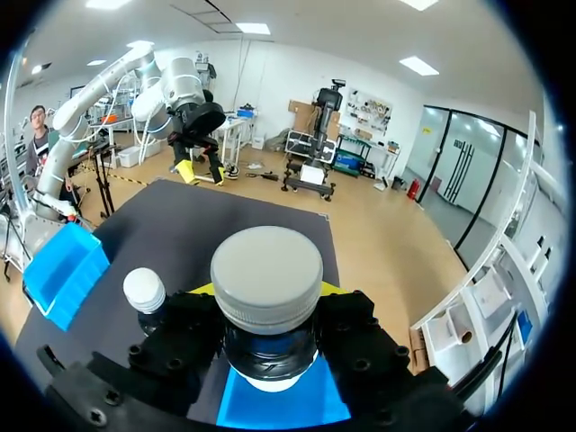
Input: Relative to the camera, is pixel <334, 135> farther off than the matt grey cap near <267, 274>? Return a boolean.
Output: True
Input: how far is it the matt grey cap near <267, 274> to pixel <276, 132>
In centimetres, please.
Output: About 423 cm
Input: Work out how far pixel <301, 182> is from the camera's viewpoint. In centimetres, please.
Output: About 239 cm
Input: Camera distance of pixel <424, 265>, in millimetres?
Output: About 1667 mm
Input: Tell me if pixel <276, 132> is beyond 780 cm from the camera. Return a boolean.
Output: False
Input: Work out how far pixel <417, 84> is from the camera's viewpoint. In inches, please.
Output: About 108 in
